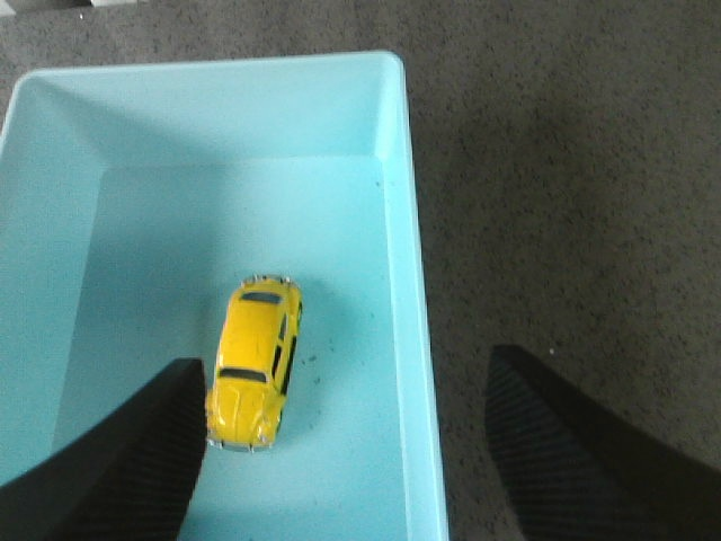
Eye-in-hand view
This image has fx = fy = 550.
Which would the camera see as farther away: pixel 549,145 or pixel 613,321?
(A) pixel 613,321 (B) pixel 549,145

(B) pixel 549,145

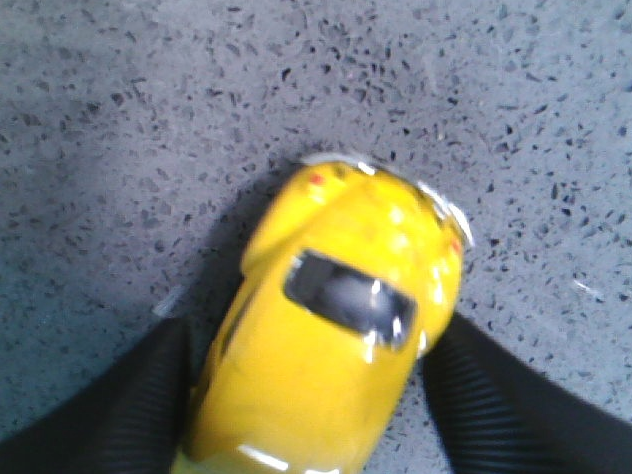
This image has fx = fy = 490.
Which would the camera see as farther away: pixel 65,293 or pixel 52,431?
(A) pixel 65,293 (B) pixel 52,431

(A) pixel 65,293

